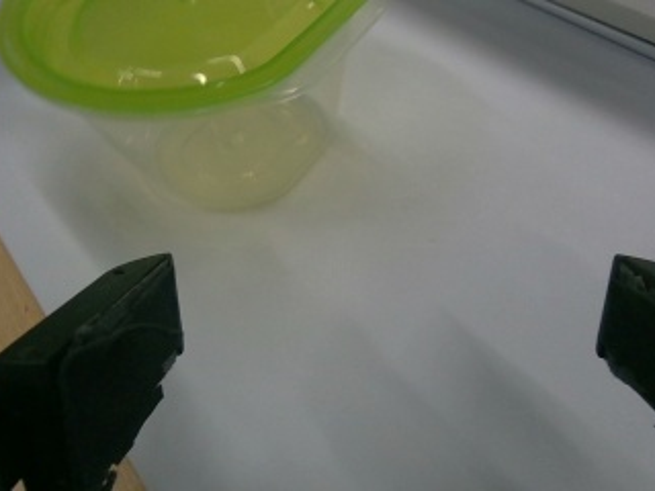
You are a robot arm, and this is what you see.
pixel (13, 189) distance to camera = 185 mm
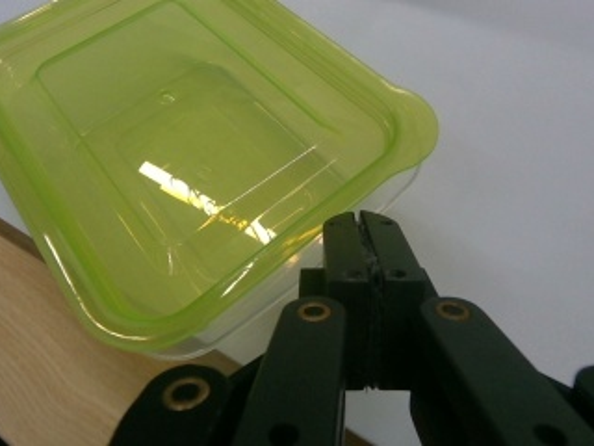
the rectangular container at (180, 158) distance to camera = 194 mm
